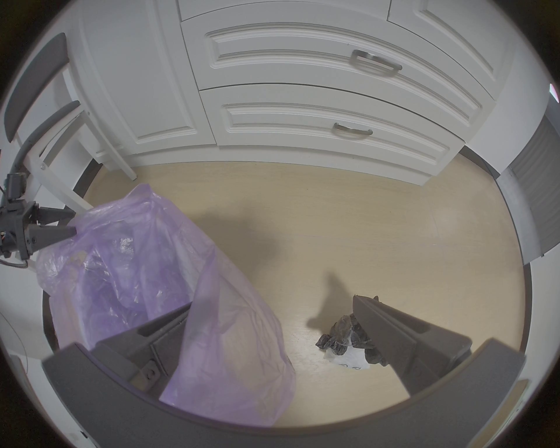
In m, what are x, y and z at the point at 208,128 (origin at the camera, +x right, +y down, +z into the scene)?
(-0.213, -0.286, 0.378)

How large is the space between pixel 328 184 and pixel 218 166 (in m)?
0.385

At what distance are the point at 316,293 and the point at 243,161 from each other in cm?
47.7

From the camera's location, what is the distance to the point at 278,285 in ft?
1.113

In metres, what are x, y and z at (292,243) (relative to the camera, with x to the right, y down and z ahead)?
(0.031, 0.047, 0.384)

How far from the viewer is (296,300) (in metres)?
0.324

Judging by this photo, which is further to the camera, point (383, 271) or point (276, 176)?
point (276, 176)

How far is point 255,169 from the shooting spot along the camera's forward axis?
0.493 m

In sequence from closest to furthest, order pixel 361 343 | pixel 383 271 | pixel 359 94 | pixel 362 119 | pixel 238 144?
pixel 361 343 < pixel 359 94 < pixel 362 119 < pixel 383 271 < pixel 238 144

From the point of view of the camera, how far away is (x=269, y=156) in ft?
1.576

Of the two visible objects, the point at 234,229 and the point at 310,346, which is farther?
the point at 234,229

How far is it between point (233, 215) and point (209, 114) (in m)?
0.295

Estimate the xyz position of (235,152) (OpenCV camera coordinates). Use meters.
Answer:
(-0.149, -0.243, 0.470)

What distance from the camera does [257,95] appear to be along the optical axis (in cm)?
29.2

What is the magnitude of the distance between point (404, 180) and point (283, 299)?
1.986ft

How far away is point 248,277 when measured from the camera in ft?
1.139

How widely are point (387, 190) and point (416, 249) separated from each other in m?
0.219

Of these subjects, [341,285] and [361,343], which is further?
[341,285]

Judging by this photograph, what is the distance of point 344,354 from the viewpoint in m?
0.215

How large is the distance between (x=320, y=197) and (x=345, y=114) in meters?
0.239

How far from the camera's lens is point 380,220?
41.1 cm

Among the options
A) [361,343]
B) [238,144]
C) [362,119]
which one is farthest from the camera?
[238,144]

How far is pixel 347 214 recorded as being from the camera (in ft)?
1.376
